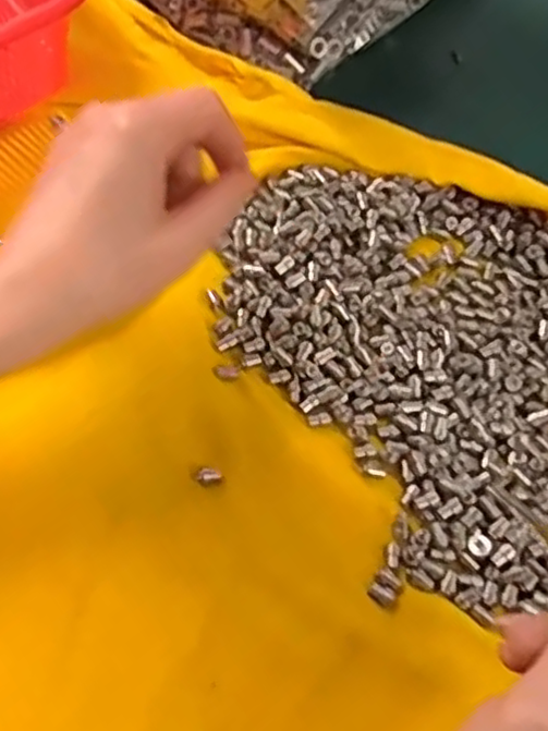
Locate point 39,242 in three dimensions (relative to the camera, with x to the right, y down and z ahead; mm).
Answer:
(-79, -41, 223)

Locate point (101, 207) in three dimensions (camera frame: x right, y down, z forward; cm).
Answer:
(-5.8, -5.3, 22.5)

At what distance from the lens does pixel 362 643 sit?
287 millimetres

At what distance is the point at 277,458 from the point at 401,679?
0.097 metres

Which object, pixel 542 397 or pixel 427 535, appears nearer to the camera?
pixel 427 535

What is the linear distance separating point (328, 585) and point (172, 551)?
0.211ft

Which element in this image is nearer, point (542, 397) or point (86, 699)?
point (86, 699)

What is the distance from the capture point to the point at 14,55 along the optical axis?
0.317m

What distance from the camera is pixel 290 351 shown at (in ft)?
1.092

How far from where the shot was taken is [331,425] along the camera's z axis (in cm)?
32.8

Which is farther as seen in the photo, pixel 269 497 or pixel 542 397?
pixel 542 397

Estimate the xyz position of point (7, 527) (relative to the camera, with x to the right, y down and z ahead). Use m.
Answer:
(-0.110, 0.067, 0.271)

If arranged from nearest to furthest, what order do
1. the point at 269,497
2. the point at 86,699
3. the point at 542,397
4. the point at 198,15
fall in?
1. the point at 86,699
2. the point at 269,497
3. the point at 542,397
4. the point at 198,15

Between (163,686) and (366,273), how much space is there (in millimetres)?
214

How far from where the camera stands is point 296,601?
0.942 feet

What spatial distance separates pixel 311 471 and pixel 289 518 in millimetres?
24

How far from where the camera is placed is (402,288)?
36.7cm

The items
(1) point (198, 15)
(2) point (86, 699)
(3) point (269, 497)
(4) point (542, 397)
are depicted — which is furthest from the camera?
(1) point (198, 15)

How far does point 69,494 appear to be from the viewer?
0.284 metres

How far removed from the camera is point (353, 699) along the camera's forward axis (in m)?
0.278

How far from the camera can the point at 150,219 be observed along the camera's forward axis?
23.8 cm

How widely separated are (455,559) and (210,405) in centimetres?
12.0

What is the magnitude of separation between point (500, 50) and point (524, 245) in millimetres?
222
